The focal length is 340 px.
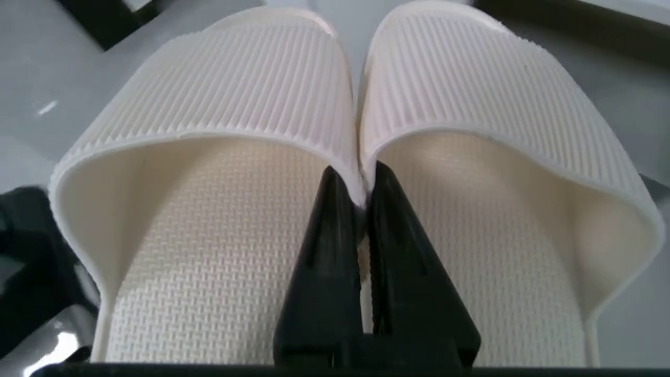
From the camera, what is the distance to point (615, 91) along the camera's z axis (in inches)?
11.98
